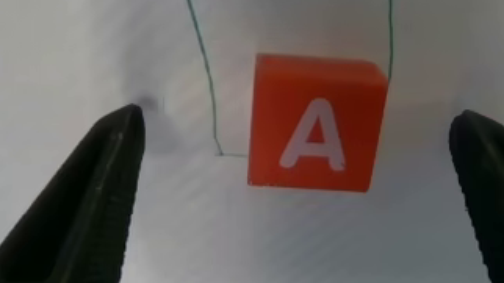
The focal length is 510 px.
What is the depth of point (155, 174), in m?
0.139
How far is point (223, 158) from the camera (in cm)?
13.7
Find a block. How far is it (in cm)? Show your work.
Location: (320, 96)
Opposite edges: (253, 119), (379, 127)
Apparent size = √((379 - 253)² + (127 - 119)²) = 126 px
Physical size ≈ 2.9 cm
Distance = focal length × physical size / apparent size = 510 × 2.9 / 126 = 11.7 cm
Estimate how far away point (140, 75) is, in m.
0.127
